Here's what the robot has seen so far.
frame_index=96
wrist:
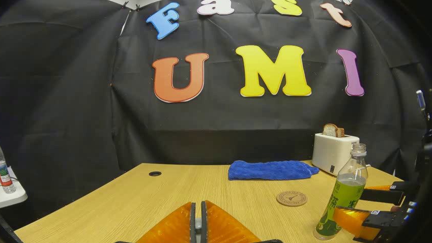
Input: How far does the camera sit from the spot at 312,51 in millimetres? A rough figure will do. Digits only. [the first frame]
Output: 658
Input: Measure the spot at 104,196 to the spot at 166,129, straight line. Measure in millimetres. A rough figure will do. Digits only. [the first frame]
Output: 484
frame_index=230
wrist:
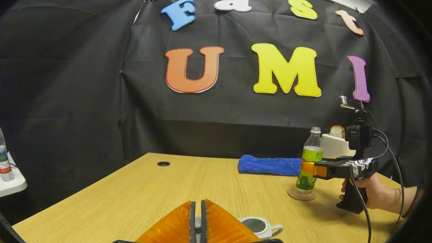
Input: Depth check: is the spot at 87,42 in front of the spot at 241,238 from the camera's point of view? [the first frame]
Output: no
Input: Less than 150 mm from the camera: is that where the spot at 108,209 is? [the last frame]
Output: no
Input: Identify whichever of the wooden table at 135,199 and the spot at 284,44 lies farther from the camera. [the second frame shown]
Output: spot at 284,44
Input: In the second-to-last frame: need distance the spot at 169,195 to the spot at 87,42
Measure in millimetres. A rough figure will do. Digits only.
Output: 1031
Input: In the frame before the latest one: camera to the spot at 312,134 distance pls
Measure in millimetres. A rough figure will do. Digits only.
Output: 665
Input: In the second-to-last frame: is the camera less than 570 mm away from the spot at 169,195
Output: yes
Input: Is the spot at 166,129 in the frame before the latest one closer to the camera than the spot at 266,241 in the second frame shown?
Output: no
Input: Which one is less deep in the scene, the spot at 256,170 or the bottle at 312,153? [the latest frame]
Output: bottle at 312,153
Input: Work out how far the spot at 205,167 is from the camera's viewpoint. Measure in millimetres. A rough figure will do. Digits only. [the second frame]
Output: 614
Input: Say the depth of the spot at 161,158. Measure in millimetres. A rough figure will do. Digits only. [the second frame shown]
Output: 715
